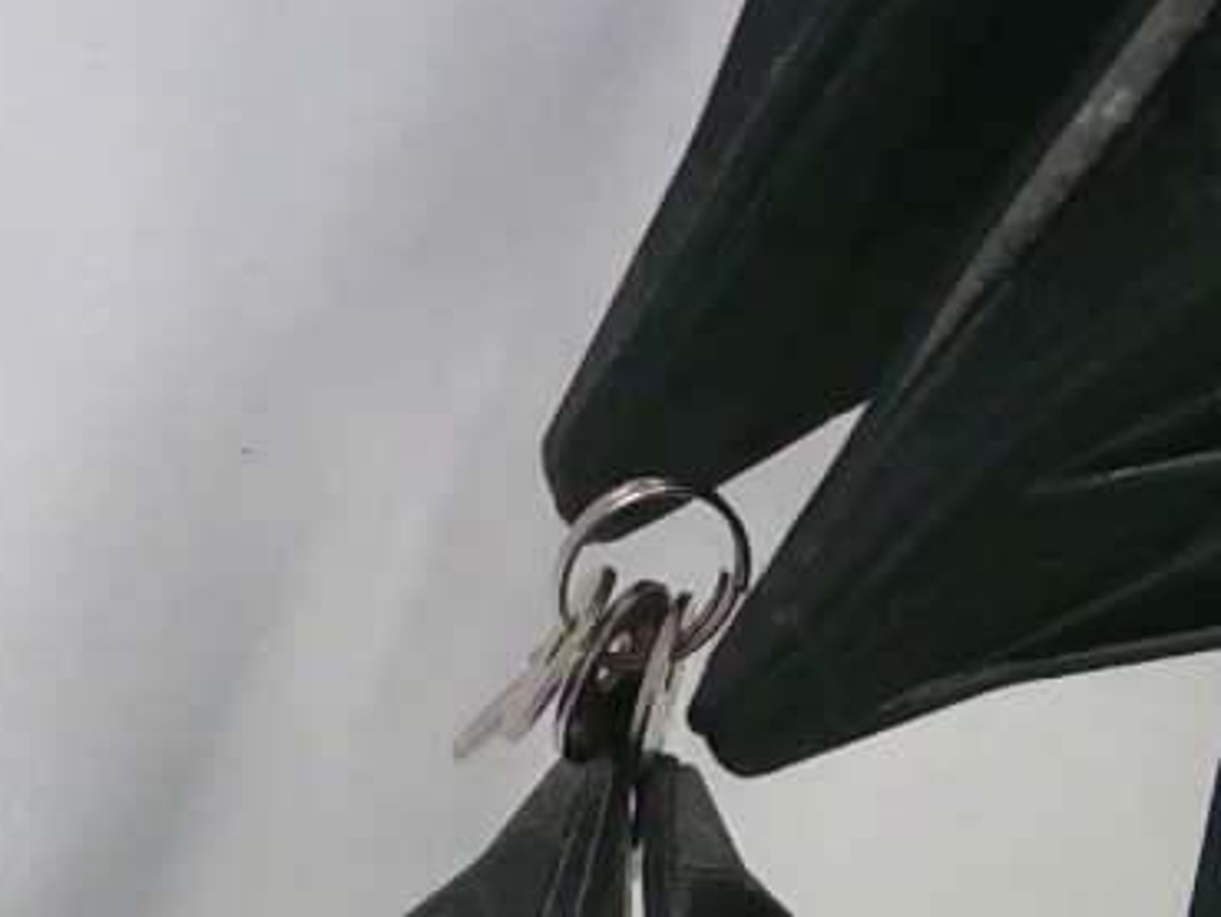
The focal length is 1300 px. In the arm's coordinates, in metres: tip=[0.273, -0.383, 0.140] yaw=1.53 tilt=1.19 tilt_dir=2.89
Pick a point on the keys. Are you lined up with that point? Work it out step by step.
Keys: at (617, 663)
Spot straight below the gripper: (639, 779)
Gap right in the picture ~ -0.012 m
Gap up in the picture ~ 0.008 m
Picture right, in the arm's axes = (cos(yaw), sin(yaw)) = (cos(1.53), sin(1.53)) = (0.041, 0.999)
Picture up, in the arm's axes = (-sin(yaw), cos(yaw)) = (-0.999, 0.041)
Move = gap right * picture right + gap up * picture up = -0.012 * (0.041, 0.999) + 0.008 * (-0.999, 0.041) = (-0.008, -0.012) m
New position = tip + move = (0.273, -0.383) + (-0.008, -0.012) = (0.265, -0.395) m
Distance to move = sqrt((-0.008)**2 + (-0.012)**2) = 0.014 m
Lined up (within 0.02 m)? 0.014 < 0.02, so yes
